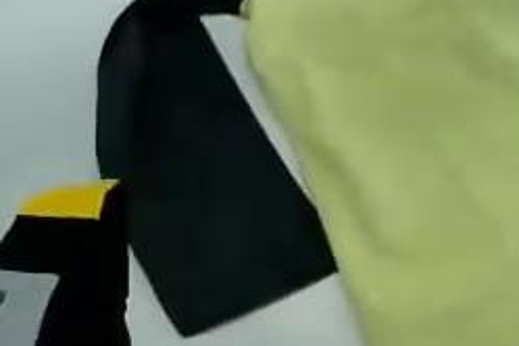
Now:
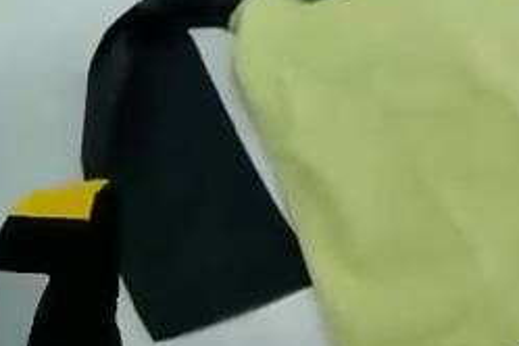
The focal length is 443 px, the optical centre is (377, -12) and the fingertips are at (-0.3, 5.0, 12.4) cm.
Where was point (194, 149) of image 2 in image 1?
[212, 137]
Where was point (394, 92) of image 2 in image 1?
[412, 74]
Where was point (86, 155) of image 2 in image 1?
[101, 147]
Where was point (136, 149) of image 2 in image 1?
[155, 138]
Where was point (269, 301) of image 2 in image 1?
[296, 289]
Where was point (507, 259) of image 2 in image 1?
out of view
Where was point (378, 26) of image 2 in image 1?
[391, 7]
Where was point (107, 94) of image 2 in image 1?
[120, 85]
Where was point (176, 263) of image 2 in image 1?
[200, 255]
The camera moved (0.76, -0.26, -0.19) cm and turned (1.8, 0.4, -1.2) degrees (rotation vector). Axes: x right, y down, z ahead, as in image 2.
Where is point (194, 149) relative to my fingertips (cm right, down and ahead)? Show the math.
Same point in image 1: (212, 137)
Lens distortion: too large to triangulate
Depth by eye ≈ 21.4 cm
Right of the camera ≈ -9.9 cm
Down from the camera ≈ 8.7 cm
From the fingertips = (right, down, depth) - fingertips = (-9.9, 8.7, 21.4) - (-0.3, 5.0, 12.4) = (-9.6, 3.7, 9.0) cm
Would the fingertips close on that exact spot? no
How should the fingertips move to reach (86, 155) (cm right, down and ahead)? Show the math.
Same point in image 1: (101, 147)
Lens distortion: too large to triangulate
Depth by eye ≈ 19.5 cm
Right of the camera ≈ -16.2 cm
Down from the camera ≈ 9.3 cm
From the fingertips = (right, down, depth) - fingertips = (-16.2, 9.3, 19.5) - (-0.3, 5.0, 12.4) = (-15.9, 4.3, 7.1) cm
Would the fingertips close on that exact spot? no
